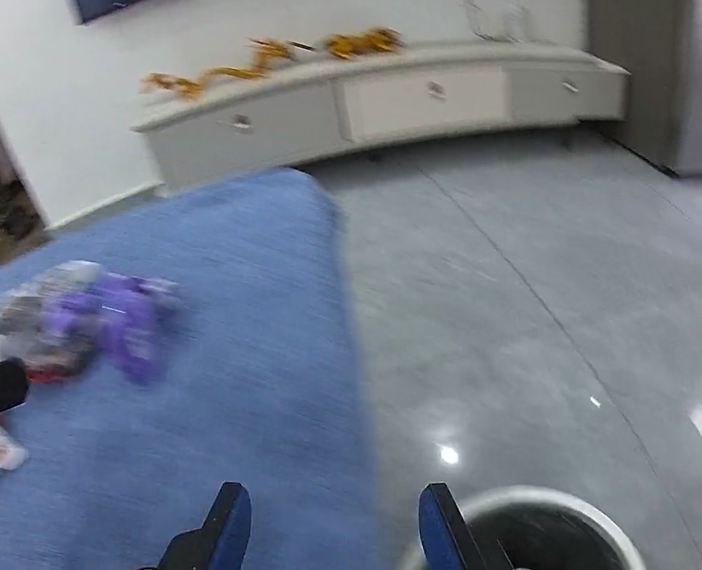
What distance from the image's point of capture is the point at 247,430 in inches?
9.48

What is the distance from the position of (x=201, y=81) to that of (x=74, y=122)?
0.52 metres

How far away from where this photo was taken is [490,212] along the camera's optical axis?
129.2 cm

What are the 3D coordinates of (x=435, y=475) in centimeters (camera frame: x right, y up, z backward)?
(14.3, -30.9, -68.2)

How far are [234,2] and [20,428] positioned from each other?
1.53 metres

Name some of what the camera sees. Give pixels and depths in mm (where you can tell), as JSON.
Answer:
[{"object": "purple wrappers", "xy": [116, 319]}, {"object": "long white cabinet", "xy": [379, 100], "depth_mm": 1408}, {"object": "grey glossy floor", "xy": [598, 348], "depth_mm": 845}, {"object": "white-rimmed trash bin", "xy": [562, 509], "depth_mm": 364}]

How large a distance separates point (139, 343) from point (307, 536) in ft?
0.61

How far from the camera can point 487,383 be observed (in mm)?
817

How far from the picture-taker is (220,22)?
1.35m

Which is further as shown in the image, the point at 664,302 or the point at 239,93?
the point at 239,93

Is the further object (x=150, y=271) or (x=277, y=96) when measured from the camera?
(x=277, y=96)

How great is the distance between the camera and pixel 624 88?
1511 millimetres

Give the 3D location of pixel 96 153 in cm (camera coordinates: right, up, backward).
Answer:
(-96.1, 56.0, -149.5)

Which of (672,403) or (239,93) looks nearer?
(672,403)

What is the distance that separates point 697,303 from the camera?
2.997 feet

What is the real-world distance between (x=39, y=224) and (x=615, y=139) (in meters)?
2.79

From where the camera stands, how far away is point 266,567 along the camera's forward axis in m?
0.18

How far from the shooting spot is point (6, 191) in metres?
2.78
